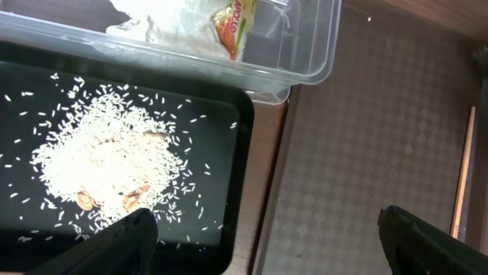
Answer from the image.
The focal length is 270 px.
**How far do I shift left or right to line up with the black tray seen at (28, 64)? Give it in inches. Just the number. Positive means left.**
9.3

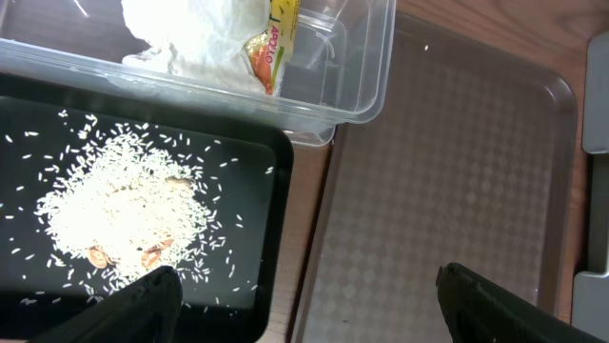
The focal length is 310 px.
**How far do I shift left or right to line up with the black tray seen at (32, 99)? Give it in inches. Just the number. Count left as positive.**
9.3

